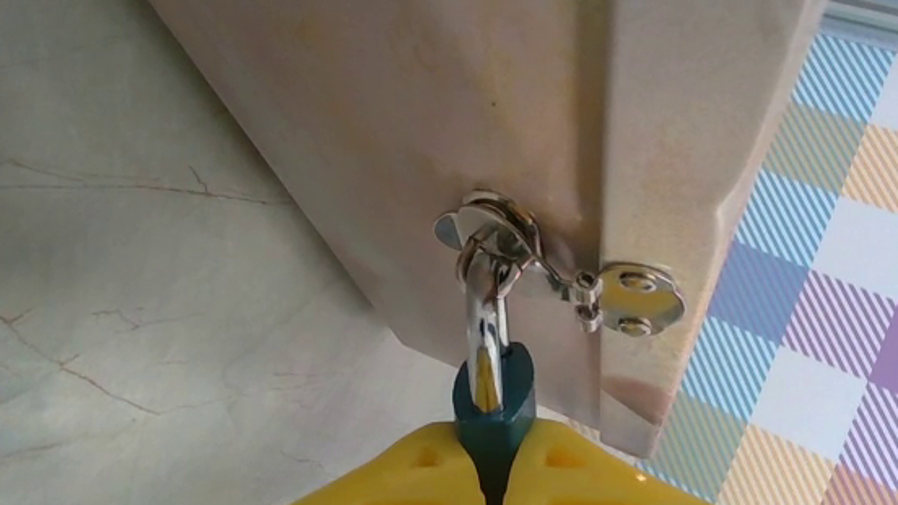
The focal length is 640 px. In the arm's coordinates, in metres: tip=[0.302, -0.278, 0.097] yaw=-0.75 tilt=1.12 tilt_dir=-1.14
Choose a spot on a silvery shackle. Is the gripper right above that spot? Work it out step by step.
Silvery shackle: at (485, 315)
Where the gripper would land: (125, 275)
Gap right in the picture: about 0.011 m
Gap up in the picture: about 0.017 m (measured in the arm's xy plane; from this camera angle, the point appears below the landing spot)
Picture right, in the arm's axes = (cos(yaw), sin(yaw)) = (cos(-0.75), sin(-0.75)) = (0.732, -0.682)
Picture up, in the arm's axes = (-sin(yaw), cos(yaw)) = (0.682, 0.732)
Move = gap right * picture right + gap up * picture up = 0.011 * (0.732, -0.682) + 0.017 * (0.682, 0.732) = (0.020, 0.005) m
Target = tip + move = (0.302, -0.278) + (0.020, 0.005) = (0.322, -0.273) m
Distance to move = sqrt(0.020^2 + 0.005^2) = 0.021 m
Lined up (within 0.02 m)? 0.021 >= 0.02, so no
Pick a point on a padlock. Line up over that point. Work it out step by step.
Padlock: at (496, 403)
Where the gripper would land: (125, 275)
Gap right in the picture: about 0.002 m
Gap up in the picture: about 0.013 m (measured in the arm's xy plane; from this camera angle, the point appears below the landing spot)
Picture right, in the arm's axes = (cos(yaw), sin(yaw)) = (cos(-0.75), sin(-0.75)) = (0.732, -0.682)
Picture up, in the arm's axes = (-sin(yaw), cos(yaw)) = (0.682, 0.732)
Move = gap right * picture right + gap up * picture up = 0.002 * (0.732, -0.682) + 0.013 * (0.682, 0.732) = (0.010, 0.008) m
Target = tip + move = (0.302, -0.278) + (0.010, 0.008) = (0.312, -0.270) m
Distance to move = sqrt(0.010^2 + 0.008^2) = 0.013 m
Lined up to begin with (within 0.02 m)? 0.013 < 0.02, so yes
